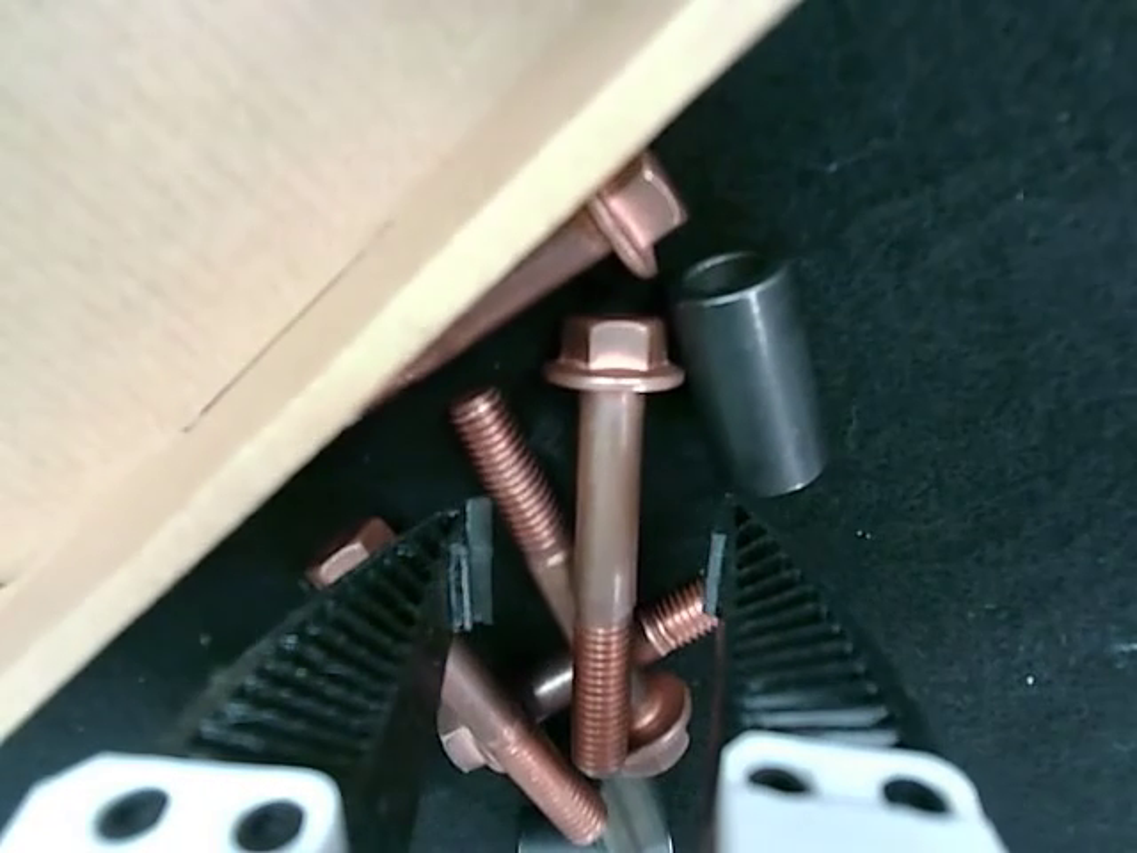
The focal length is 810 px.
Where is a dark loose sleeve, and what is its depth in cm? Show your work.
Position in the image: (755, 374)
Opposite edges: (722, 255), (776, 494)
Size in the image = √((776 − 722)² + (494 − 255)²) = 245 px
True size ≈ 3.9 cm
Distance from the camera = focal length × true size / size in the image = 810 × 3.9 / 245 = 12.9 cm
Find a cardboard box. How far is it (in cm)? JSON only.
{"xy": [269, 233], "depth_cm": 11.6}
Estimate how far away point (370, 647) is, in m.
0.095
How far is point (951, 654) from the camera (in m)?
0.161
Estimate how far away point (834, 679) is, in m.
0.087
